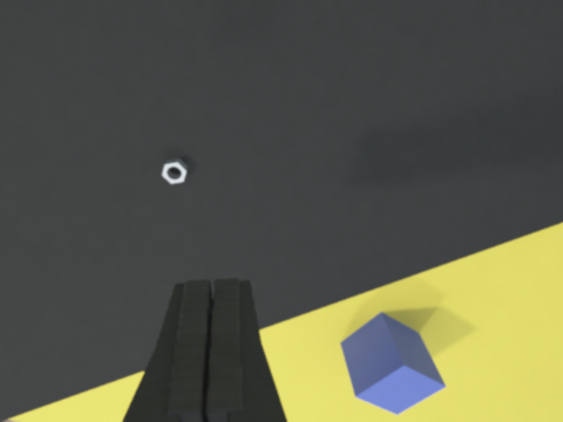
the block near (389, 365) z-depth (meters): 0.208
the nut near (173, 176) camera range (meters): 0.159
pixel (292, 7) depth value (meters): 0.131
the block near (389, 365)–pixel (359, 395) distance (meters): 0.027
